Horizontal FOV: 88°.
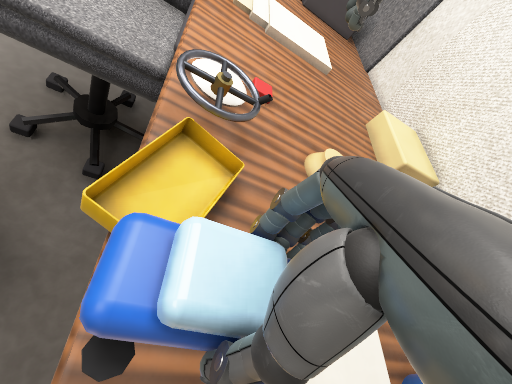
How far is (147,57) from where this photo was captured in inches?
32.19

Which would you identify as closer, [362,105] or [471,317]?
[471,317]

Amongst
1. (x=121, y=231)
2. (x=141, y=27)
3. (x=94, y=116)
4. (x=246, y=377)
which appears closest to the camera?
(x=246, y=377)

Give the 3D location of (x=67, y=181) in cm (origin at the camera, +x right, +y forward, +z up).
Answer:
(-77.8, 109.9, 4.3)

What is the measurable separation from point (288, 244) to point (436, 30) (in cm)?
144.9

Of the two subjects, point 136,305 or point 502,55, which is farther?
point 502,55

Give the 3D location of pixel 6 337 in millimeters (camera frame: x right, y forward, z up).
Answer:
(-745, 795, -434)

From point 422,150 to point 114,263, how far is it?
1.157 m

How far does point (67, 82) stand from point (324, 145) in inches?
50.19

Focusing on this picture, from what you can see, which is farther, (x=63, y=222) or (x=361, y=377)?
(x=63, y=222)

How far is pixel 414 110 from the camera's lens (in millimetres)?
1143

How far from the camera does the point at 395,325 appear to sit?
2.65 inches

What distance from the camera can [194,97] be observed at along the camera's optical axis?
46.9 centimetres

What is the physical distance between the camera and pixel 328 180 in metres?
0.124

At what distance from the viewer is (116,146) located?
4.253ft

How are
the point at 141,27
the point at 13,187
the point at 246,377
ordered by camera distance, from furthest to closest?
1. the point at 13,187
2. the point at 141,27
3. the point at 246,377

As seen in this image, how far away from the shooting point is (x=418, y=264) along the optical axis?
6.5 cm

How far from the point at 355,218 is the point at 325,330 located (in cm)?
3.9

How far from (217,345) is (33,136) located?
1362 mm

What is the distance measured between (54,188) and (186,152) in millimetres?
874

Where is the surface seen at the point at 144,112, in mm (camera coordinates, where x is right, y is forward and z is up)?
(-625, 1492, 446)

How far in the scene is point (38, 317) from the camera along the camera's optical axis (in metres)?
0.853

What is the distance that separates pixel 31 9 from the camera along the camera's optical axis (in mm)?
686
